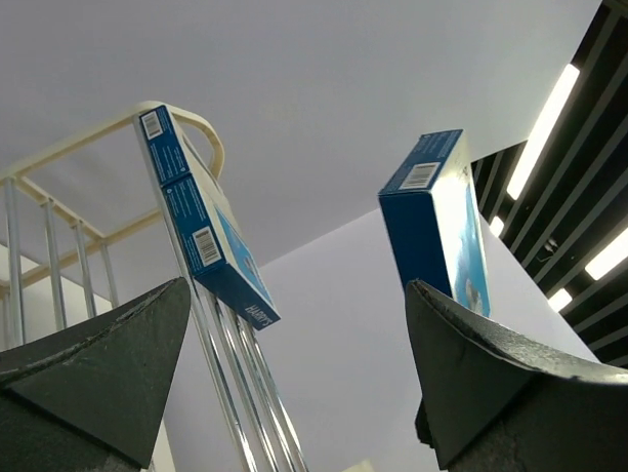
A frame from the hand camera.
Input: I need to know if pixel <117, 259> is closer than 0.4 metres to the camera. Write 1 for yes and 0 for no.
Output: 0
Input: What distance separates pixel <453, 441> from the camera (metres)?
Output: Measured from the camera, pixel <453, 441> is 0.098 metres away.
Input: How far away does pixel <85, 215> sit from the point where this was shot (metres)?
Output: Pixel <85, 215> has a depth from the camera of 0.723 metres.
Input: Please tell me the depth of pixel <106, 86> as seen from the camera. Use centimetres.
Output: Pixel <106, 86> is at a depth of 56.2 centimetres.
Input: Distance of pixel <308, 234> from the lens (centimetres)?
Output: Measured from the camera, pixel <308, 234> is 110.5 centimetres away.
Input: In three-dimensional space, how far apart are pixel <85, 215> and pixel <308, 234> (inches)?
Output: Pixel <85, 215> and pixel <308, 234> are 21.8 inches apart.
